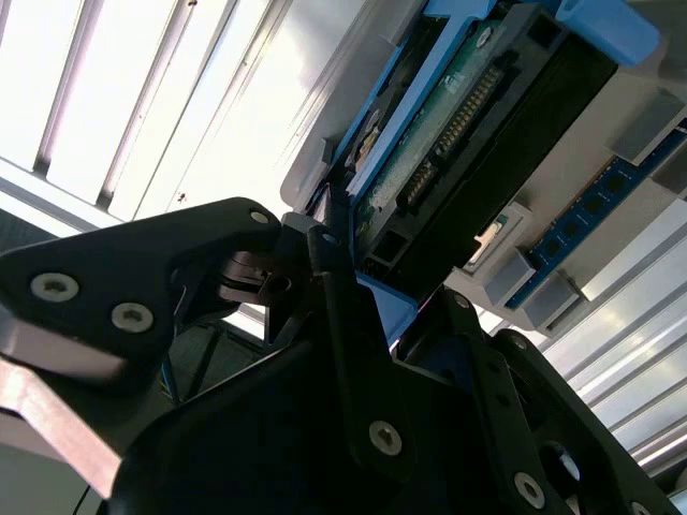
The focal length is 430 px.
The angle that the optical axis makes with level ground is 60°.
